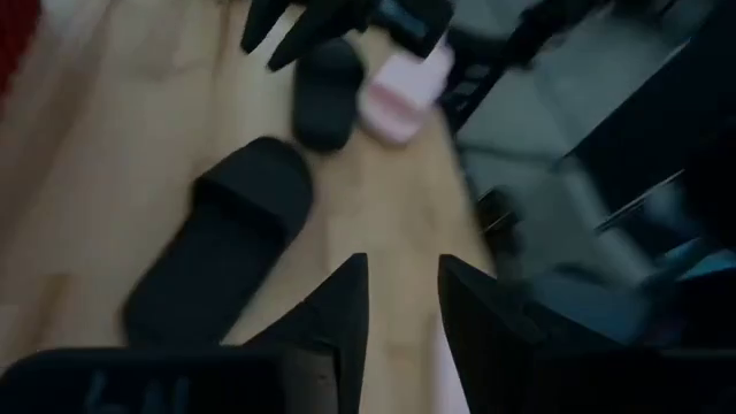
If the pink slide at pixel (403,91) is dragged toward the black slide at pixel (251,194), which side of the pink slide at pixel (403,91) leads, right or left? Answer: Left.
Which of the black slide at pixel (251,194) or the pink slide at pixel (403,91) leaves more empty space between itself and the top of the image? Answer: The black slide.
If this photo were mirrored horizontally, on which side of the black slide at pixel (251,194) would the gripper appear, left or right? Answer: Left.
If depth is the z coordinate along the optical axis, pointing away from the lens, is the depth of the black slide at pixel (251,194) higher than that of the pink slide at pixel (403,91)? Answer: No.
